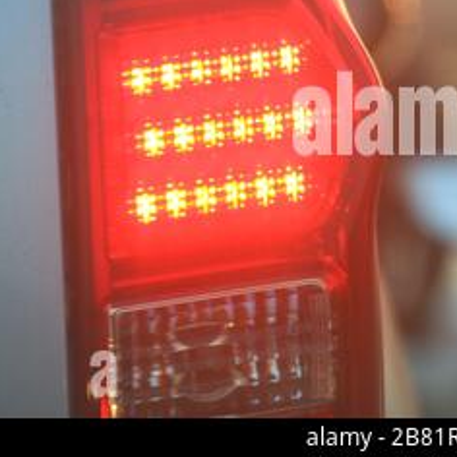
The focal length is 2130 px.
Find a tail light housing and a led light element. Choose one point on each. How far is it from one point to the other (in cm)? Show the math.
Tail light housing: at (213, 188), depth ≈ 123.6 cm
Led light element: at (212, 68), depth ≈ 123.4 cm
Gap in the image plane ≈ 7.0 cm
Depth gap = 123.6 - 123.4 = 0.2 cm
Straight-line distance = √(gap in the image plane² + depth gap²) = √(7.0² + 0.2²) = 7.0 cm
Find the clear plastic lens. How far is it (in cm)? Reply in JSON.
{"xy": [225, 353], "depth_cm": 125.5}
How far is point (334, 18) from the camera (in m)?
1.261
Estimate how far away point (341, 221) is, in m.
1.266
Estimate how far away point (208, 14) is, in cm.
123.6
